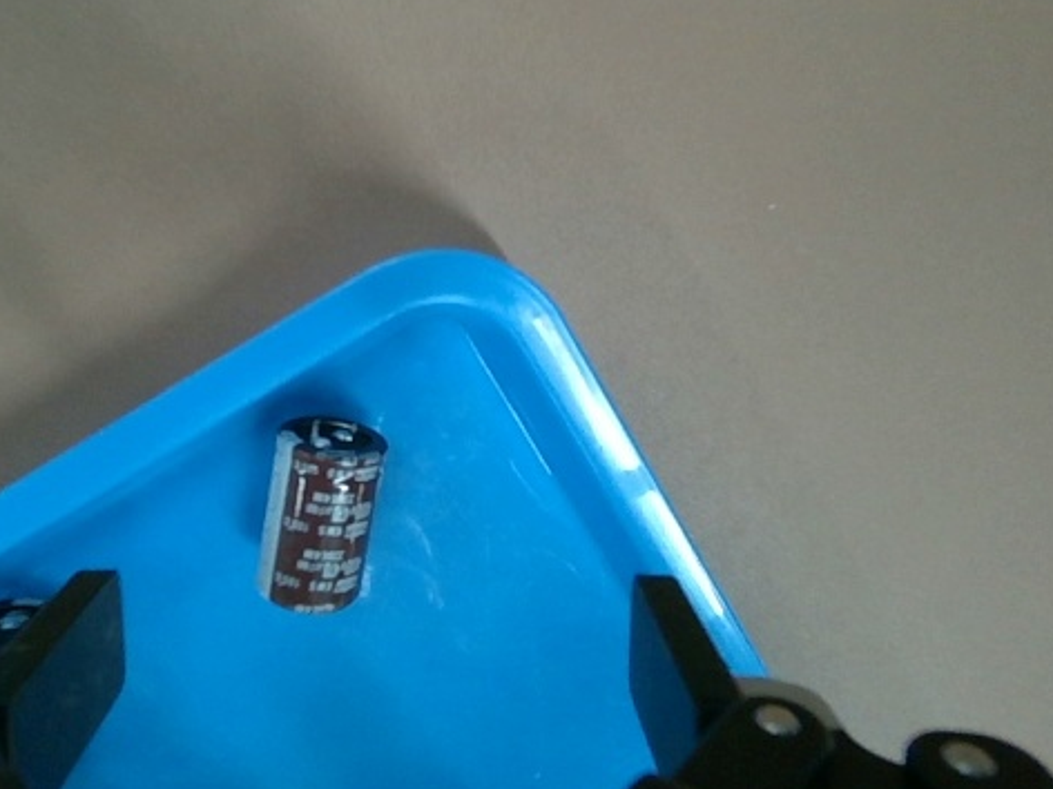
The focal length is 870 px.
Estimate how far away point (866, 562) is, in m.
0.28
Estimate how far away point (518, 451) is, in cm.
25.7
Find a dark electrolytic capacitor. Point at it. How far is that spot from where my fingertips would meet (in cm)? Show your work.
Where the fingertips would meet: pixel (376, 621), depth ~ 16.4 cm
Dark electrolytic capacitor: pixel (326, 458), depth ~ 22.2 cm
Ahead = object depth - fingertip depth = 22.2 - 16.4 = 5.8 cm
Right of the fingertips ~ -1.6 cm
Down from the fingertips ~ -2.0 cm
Straight-line distance = sqrt(ahead**2 + right**2 + down**2) = sqrt(5.8**2 + (-1.6)**2 + (-2.0)**2) = 6.3 cm
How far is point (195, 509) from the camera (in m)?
0.25
